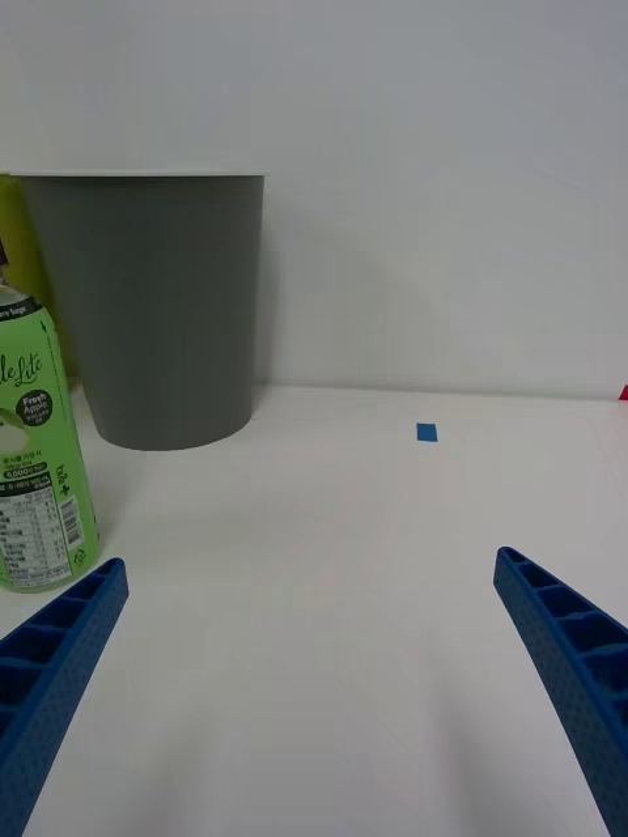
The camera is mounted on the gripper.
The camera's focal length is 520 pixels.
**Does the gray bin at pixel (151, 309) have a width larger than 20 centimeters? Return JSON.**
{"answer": false}

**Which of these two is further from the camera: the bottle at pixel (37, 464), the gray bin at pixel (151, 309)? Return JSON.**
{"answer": "gray bin"}

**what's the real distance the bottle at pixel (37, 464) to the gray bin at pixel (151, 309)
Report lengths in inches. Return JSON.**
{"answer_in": 6.7}

